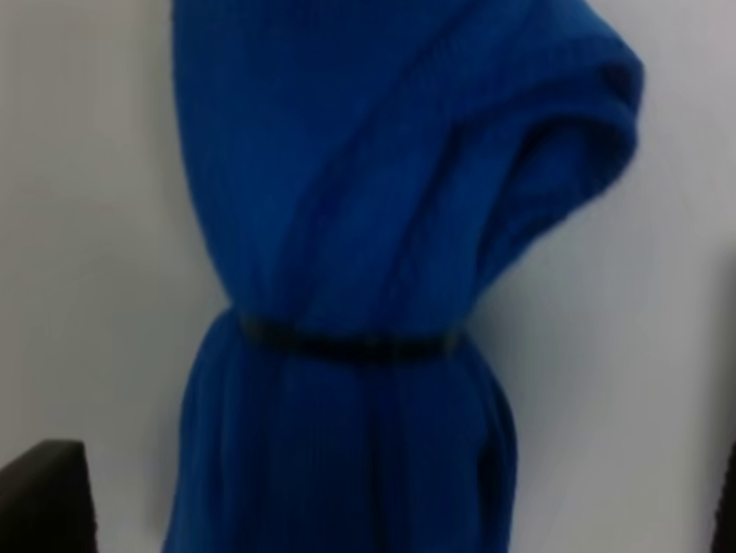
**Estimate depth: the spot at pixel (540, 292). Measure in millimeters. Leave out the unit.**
183

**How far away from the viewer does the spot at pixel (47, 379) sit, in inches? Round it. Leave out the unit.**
8

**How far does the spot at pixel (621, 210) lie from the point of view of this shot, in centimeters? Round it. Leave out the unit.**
18

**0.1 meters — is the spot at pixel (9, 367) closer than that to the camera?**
No

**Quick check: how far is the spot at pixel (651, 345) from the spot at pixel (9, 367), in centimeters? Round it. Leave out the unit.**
14

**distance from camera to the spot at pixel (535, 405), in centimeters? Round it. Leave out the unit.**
19

